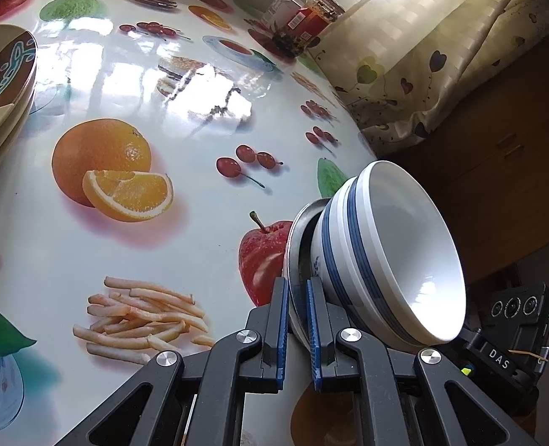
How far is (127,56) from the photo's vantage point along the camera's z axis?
16.2 centimetres

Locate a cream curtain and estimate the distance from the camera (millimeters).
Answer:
(442, 35), 424 millimeters

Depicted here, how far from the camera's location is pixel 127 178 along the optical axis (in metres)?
0.130

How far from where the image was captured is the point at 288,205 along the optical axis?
0.208 m

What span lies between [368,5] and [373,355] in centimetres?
69.7

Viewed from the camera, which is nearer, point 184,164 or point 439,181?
point 184,164

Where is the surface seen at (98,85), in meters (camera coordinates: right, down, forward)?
(-0.130, -0.098, 0.135)

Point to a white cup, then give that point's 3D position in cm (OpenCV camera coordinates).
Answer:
(284, 7), at (1.0, -40.6, 36.3)

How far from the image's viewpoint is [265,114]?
0.819 feet

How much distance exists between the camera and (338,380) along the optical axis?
2.52 inches

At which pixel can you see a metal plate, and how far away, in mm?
(296, 257), 125 mm

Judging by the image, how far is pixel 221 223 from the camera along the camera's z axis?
0.524ft

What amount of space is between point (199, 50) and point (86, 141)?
182 millimetres

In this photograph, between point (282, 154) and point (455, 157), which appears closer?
point (282, 154)

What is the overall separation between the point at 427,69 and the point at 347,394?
731 mm

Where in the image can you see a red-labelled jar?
[318,17]

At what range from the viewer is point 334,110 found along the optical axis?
38.5 cm

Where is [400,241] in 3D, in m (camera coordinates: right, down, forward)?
(0.085, 0.013, 0.160)

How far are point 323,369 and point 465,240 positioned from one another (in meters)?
1.043

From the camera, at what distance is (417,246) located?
0.165m

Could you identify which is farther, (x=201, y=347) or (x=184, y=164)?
(x=184, y=164)
